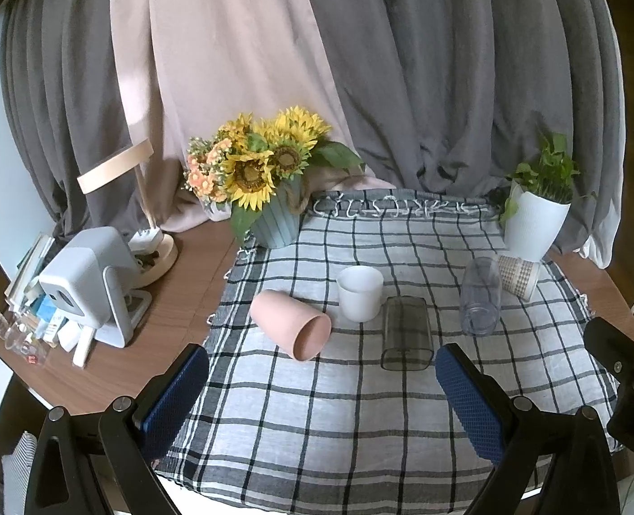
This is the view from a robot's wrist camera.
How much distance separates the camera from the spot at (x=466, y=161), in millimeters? 506 mm or so.
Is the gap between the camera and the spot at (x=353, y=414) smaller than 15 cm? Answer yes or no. no
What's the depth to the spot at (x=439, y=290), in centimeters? I'd estimate 44.1 cm.
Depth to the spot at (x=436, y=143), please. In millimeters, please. Maybe 537 mm.
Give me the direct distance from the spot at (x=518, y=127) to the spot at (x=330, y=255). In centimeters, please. It's about 52.5 cm.
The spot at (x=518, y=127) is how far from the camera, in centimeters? Looks like 44.9 cm.
